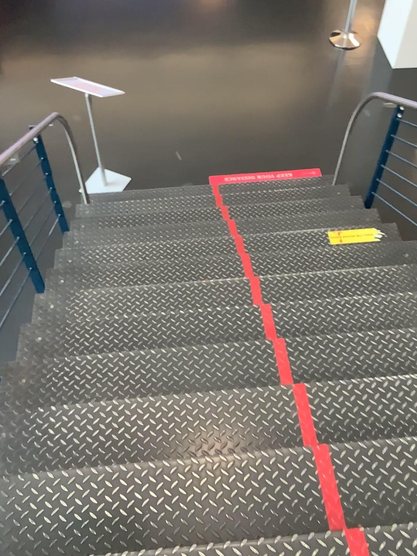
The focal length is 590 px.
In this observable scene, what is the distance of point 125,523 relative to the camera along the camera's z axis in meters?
1.68

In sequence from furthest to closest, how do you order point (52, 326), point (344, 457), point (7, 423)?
1. point (52, 326)
2. point (7, 423)
3. point (344, 457)

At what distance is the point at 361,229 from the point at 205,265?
110 centimetres

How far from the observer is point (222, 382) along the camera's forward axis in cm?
232

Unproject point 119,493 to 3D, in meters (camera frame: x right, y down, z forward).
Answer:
(-0.26, 0.63, 1.76)

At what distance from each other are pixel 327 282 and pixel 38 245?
1947mm

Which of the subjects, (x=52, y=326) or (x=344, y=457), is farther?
(x=52, y=326)

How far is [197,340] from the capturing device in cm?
262

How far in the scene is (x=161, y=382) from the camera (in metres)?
2.34

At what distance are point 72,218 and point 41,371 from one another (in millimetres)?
2153

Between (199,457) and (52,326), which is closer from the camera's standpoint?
(199,457)

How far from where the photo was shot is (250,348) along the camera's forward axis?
253 cm

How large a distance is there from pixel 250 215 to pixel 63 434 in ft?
8.23

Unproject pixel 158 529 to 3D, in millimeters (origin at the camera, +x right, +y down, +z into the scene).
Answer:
(-139, 696, 1662)

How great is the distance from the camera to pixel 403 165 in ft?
12.5

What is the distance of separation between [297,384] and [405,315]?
0.81 m

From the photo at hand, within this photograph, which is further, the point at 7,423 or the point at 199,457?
the point at 7,423

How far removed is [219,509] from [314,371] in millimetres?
783

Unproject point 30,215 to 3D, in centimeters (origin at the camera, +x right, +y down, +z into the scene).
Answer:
(-132, -47, 440)

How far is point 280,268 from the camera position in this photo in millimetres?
3272

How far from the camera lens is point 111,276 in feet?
10.9

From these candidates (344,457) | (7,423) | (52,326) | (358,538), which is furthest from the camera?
(52,326)

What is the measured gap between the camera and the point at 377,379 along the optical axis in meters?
2.27
